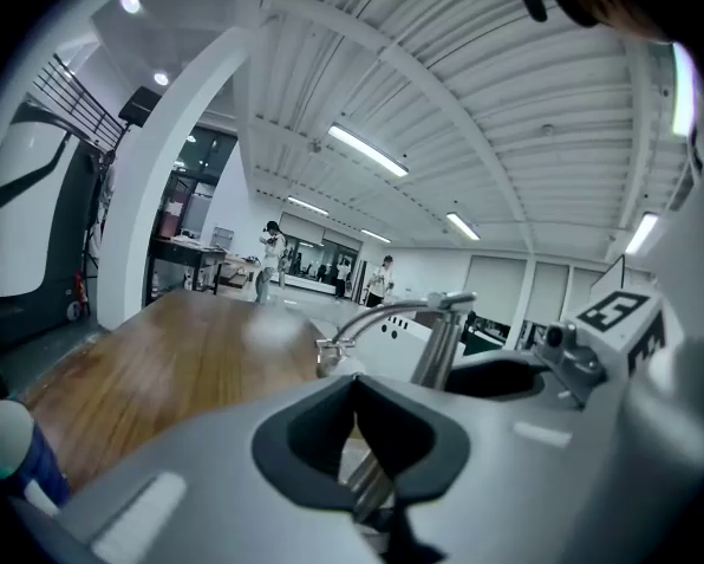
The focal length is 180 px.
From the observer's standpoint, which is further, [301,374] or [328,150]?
[328,150]

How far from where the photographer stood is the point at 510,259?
3.034 m

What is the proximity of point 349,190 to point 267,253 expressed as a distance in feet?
6.856

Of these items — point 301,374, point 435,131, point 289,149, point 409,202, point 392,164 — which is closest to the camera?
point 301,374

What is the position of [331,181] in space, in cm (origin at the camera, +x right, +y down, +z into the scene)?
(-40.1, -198.0, 324.6)

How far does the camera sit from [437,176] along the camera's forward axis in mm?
2248

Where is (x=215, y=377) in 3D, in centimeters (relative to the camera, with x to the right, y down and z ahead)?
(-25.3, 17.6, 25.7)

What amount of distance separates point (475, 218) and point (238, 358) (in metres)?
3.914

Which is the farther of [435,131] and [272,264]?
[272,264]

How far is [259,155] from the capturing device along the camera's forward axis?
8.679 ft

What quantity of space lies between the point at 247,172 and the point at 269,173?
528mm

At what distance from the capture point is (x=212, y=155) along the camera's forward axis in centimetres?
340.1

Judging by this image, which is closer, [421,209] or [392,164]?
[392,164]

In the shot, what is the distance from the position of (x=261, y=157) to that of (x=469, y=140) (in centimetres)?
326.9

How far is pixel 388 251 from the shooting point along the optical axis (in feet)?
16.869

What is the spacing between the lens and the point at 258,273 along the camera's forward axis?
2.695m

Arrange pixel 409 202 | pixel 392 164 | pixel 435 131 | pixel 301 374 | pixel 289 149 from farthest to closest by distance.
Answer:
pixel 409 202, pixel 289 149, pixel 392 164, pixel 435 131, pixel 301 374

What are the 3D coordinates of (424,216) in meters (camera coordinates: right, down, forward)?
(1.511, -1.364, 3.475)

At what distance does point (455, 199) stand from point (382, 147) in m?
1.513

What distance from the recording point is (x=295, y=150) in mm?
2405

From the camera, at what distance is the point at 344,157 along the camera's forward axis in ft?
7.933

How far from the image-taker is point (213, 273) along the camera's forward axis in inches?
79.12

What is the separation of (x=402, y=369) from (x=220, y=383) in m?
1.766
